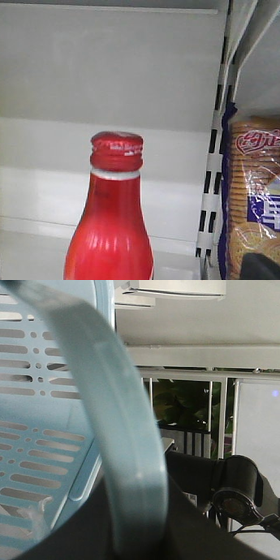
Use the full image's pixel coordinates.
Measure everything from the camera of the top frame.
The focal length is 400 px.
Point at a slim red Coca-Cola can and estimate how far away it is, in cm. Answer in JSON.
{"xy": [109, 276], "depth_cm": 21.8}
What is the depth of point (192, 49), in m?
0.452
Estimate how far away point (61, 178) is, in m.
0.522
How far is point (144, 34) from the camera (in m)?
0.456
